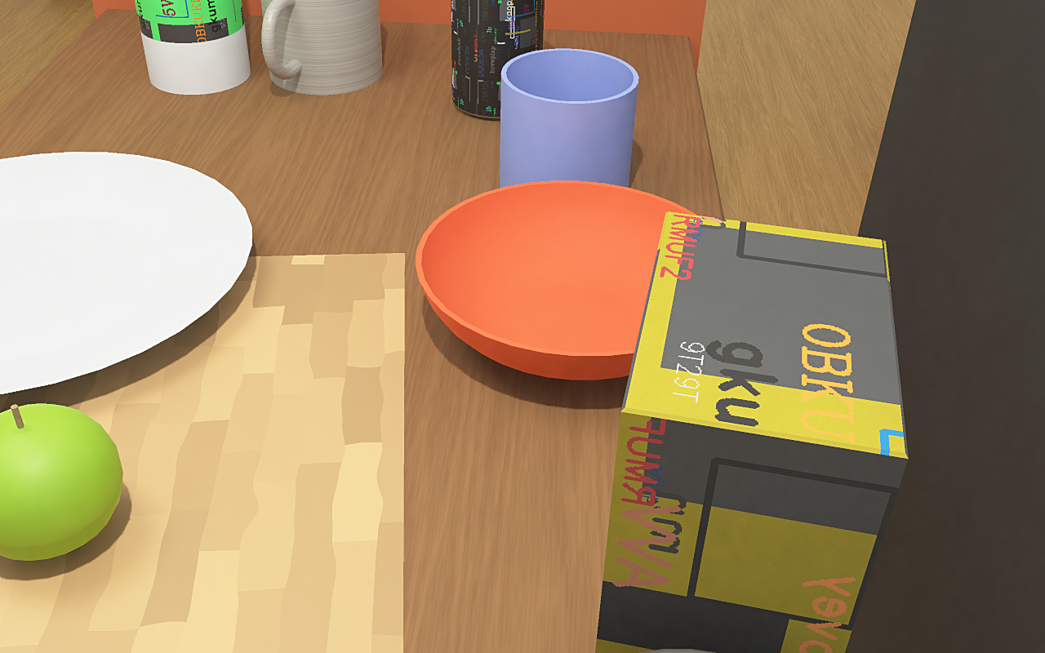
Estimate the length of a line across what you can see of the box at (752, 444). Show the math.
Physical span ≈ 6.3 cm
Endpoints: (619, 430), (907, 461)
Span in the image = √((907 − 619)² + (461 − 430)²) = 290 px
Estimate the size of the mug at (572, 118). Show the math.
Physical span ≈ 8.1 cm
Endpoints: (500, 118), (634, 118)
Span in the image = 634 − 500 = 134 px
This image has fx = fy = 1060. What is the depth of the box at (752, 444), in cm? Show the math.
Depth = focal length × physical span ÷ span in the image = 1060 × 6.3 ÷ 290 = 23.0 cm
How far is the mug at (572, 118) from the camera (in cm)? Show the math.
Depth = focal length × physical span ÷ span in the image = 1060 × 8.1 ÷ 134 = 64.1 cm
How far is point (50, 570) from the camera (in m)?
0.427
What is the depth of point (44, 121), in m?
0.754
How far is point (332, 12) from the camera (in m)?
0.768
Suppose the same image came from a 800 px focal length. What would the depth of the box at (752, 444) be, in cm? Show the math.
Depth = focal length × physical span ÷ span in the image = 800 × 6.3 ÷ 290 = 17.4 cm
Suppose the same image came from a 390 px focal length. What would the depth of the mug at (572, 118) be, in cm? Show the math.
Depth = focal length × physical span ÷ span in the image = 390 × 8.1 ÷ 134 = 23.6 cm
